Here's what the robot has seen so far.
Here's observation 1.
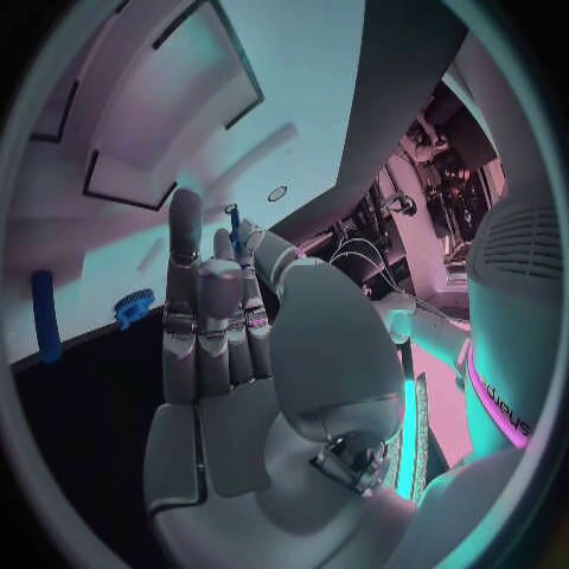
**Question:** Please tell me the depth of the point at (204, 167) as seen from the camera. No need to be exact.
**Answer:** About 8 cm.

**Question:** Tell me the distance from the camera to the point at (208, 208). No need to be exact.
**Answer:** About 11 cm.

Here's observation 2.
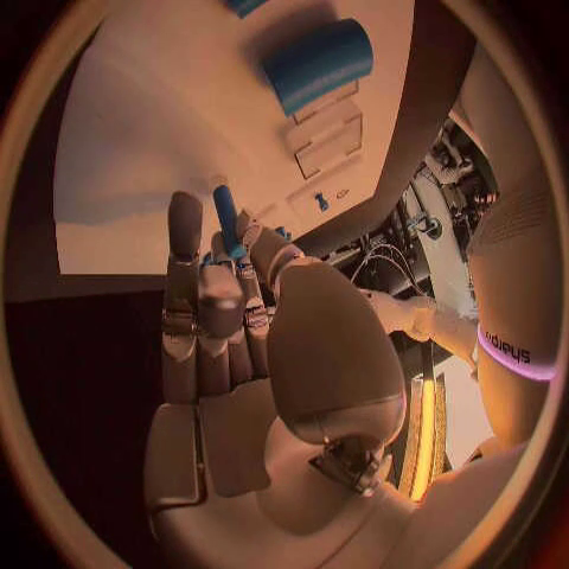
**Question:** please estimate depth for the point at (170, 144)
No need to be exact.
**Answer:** About 8 cm.

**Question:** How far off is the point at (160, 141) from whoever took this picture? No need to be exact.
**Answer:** About 7 cm.

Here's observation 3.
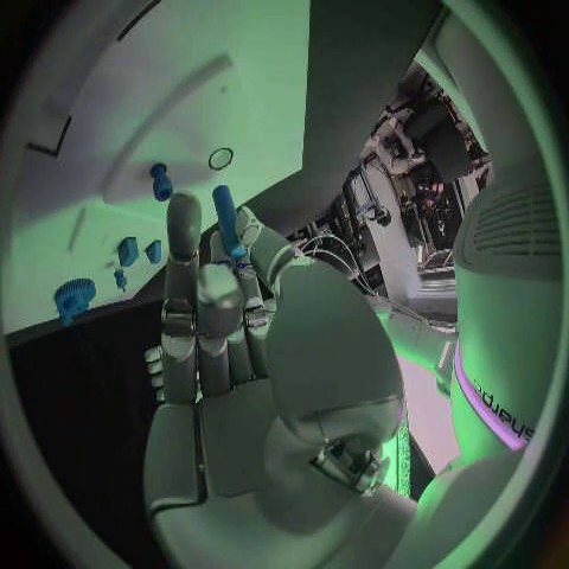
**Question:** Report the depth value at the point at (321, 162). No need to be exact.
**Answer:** About 22 cm.

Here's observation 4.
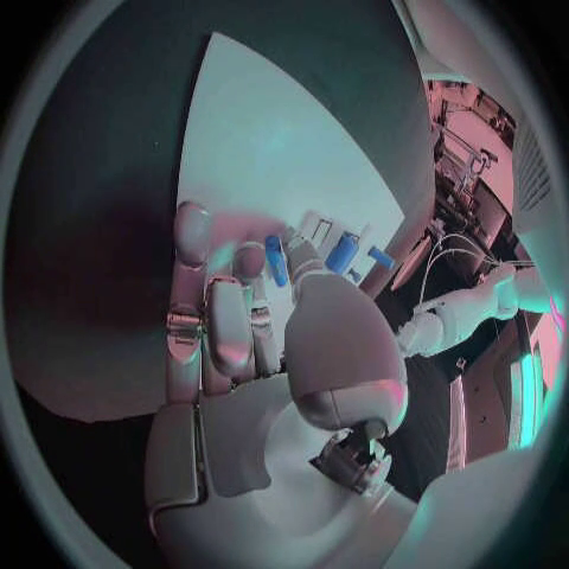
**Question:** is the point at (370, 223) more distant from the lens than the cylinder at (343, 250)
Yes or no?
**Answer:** Yes.

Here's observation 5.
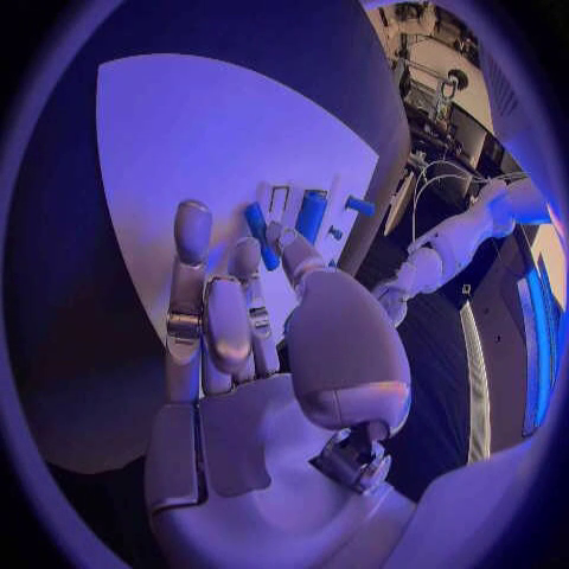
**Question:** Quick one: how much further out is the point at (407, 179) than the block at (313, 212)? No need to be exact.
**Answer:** About 100 cm.

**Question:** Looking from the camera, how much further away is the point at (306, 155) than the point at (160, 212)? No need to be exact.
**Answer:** About 6 cm.

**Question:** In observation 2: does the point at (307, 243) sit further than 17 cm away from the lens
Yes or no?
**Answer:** Yes.

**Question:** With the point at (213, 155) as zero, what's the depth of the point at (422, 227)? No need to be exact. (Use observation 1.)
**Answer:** About 200 cm.

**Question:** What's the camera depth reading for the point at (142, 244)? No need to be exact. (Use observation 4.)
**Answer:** About 8 cm.

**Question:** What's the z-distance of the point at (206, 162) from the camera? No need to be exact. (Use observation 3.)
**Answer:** About 11 cm.

